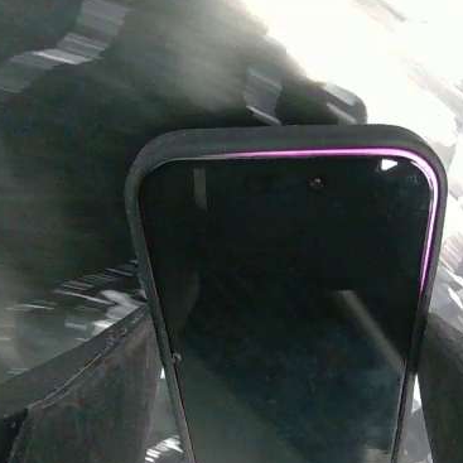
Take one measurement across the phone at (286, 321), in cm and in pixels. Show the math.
Actual size ≈ 7.3 cm
Opposite edges: (154, 321), (424, 321)
Size in pixels = 424 − 154 = 270 px
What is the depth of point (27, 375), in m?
0.093
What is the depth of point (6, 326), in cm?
14.6
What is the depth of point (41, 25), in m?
0.111
